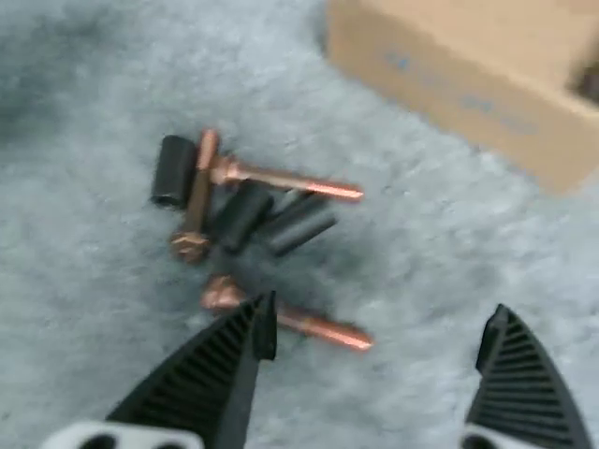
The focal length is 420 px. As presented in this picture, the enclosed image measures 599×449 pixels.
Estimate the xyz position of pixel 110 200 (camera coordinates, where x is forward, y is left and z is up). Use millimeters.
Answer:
(209, 98, 12)

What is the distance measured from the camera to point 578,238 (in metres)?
0.21

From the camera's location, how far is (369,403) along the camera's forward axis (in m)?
0.17

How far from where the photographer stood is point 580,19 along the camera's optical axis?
271 millimetres

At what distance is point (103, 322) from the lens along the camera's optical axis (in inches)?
7.28

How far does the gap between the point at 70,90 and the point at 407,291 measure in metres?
0.21

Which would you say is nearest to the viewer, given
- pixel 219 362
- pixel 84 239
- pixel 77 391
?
pixel 219 362

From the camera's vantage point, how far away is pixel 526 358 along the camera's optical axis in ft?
0.31

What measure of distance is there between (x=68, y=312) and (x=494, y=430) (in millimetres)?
177

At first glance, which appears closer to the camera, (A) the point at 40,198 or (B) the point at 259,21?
(A) the point at 40,198

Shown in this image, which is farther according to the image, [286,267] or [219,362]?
[286,267]

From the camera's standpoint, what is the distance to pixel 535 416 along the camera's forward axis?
0.08 metres

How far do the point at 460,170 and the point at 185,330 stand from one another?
157 mm

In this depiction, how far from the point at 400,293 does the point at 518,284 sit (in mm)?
55

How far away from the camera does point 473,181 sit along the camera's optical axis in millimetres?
219

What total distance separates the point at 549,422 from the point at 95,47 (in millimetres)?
281

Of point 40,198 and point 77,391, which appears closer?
point 77,391

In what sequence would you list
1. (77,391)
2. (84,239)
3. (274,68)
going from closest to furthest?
(77,391) → (84,239) → (274,68)

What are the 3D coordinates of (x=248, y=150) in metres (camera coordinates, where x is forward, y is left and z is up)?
(0.222, 0.032, 0.039)

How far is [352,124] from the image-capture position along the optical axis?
231 mm

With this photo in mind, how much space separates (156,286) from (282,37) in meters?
0.16

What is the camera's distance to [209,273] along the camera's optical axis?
0.639ft

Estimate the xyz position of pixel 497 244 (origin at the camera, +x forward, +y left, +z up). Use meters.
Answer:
(0.203, -0.090, -0.009)
